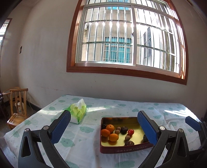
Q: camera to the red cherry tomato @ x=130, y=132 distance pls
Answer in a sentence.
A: The camera is 0.30 m from the red cherry tomato @ x=130, y=132.
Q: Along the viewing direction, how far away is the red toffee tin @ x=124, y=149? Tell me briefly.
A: 0.21 m, roughly.
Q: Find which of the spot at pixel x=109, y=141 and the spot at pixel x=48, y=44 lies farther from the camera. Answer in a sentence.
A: That would be the spot at pixel x=48, y=44.
